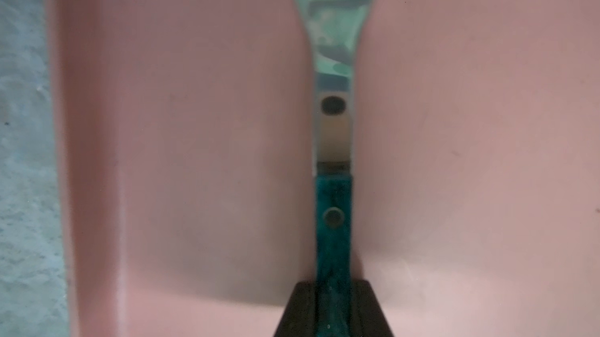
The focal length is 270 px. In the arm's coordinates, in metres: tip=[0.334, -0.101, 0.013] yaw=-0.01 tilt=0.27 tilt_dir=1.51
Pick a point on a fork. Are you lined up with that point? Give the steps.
Fork: pixel (332, 221)
Where the gripper would land: (333, 291)
Gap right in the picture: about 0.000 m
Gap up in the picture: about 0.029 m
Picture right, in the arm's axes = (cos(yaw), sin(yaw)) = (cos(-0.01), sin(-0.01)) = (1.000, -0.010)
Picture up, in the arm's axes = (-sin(yaw), cos(yaw)) = (0.010, 1.000)
Move = gap right * picture right + gap up * picture up = 0.000 * (1.000, -0.010) + 0.029 * (0.010, 1.000) = (0.000, 0.029) m
Goal = tip + move = (0.334, -0.101) + (0.000, 0.029) = (0.334, -0.072) m
Length of the move = sqrt(0.000^2 + 0.029^2) = 0.029 m
Lined up (within 0.02 m)? 0.029 >= 0.02, so no
